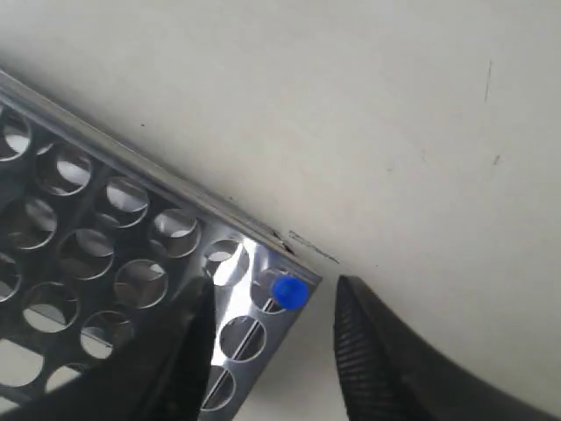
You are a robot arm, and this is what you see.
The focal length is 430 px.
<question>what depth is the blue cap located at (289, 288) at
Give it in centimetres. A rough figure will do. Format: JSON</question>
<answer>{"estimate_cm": 17}</answer>
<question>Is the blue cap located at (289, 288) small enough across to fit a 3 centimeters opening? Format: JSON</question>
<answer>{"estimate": true}</answer>
